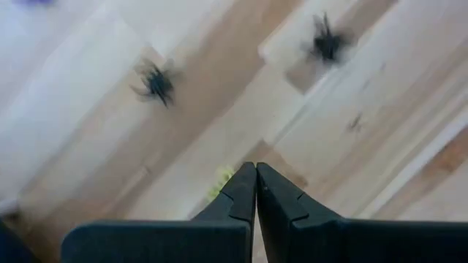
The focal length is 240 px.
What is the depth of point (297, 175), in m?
0.160
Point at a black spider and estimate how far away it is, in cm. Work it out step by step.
Pixel: (155, 77)
Edges: (149, 96), (161, 70)
Size in the image = √((161 − 149)² + (96 − 70)²) = 29 px
Real size ≈ 2.0 cm
Depth = focal length × real size / size in the image = 240 × 2.0 / 29 = 16.6 cm
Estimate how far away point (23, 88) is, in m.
0.172
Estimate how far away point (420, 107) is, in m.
0.153
